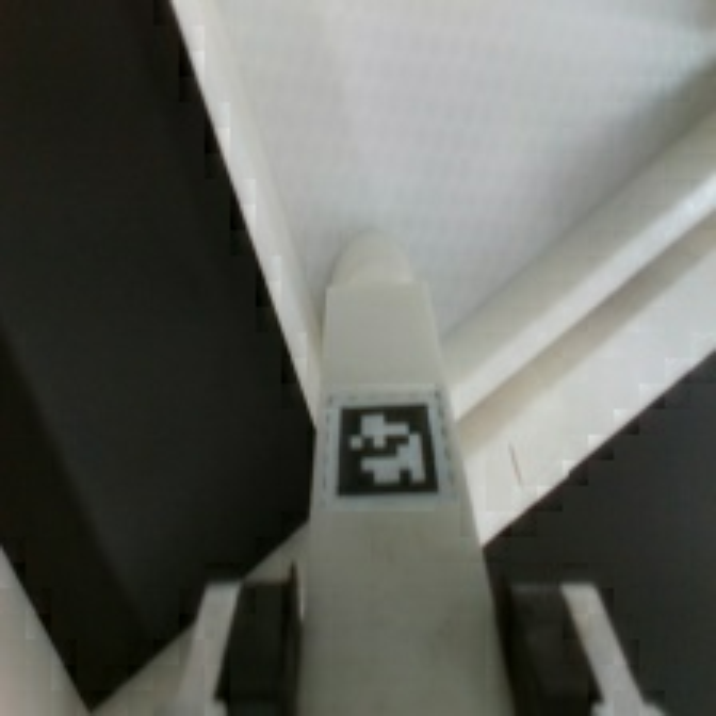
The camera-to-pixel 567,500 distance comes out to 8.4 inches.
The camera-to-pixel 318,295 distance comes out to 7.5 inches.
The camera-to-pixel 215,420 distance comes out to 7.7 inches.
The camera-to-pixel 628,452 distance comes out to 8.3 inches.
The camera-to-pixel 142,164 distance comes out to 6.9 inches.
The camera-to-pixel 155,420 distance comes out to 7.7 inches.
